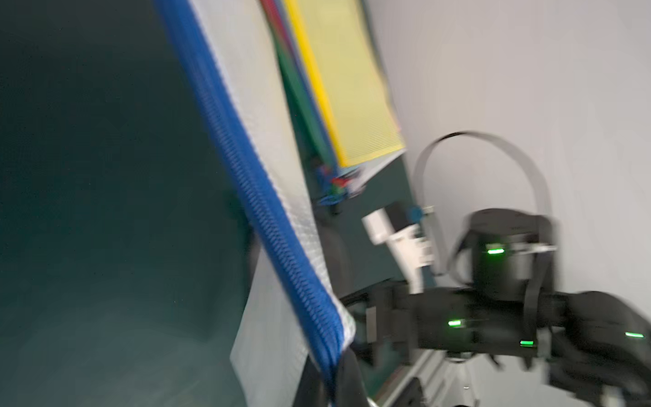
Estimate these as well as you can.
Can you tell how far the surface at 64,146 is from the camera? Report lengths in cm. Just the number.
24.9

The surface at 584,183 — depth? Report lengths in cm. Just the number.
49.5

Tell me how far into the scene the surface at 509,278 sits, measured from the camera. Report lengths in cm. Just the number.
24.8

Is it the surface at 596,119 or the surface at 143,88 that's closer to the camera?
surface at 143,88

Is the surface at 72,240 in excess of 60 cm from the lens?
No.

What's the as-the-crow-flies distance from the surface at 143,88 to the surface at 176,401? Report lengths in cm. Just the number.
26.9

